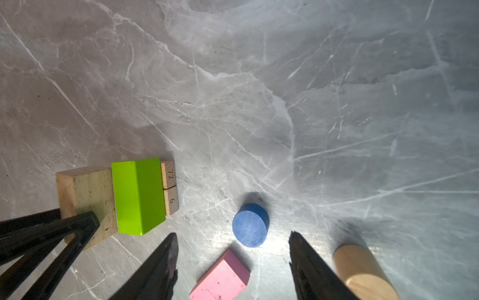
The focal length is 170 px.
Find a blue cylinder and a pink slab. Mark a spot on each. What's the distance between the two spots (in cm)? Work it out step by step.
Blue cylinder: pixel (250, 223), depth ≈ 13.9 cm
Pink slab: pixel (225, 280), depth ≈ 15.2 cm
Difference across the image ≈ 5.8 cm
Depth difference = 15.2 − 13.9 = 1.3 cm
Total distance = √(difference across the image² + depth difference²) = √(5.8² + 1.3²) = 5.9 cm
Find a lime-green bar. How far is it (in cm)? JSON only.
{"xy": [137, 175], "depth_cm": 14.3}
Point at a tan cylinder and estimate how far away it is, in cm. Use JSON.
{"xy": [360, 272], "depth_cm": 10.3}
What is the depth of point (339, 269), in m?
0.117
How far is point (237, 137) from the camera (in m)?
0.155
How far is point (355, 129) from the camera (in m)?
0.123
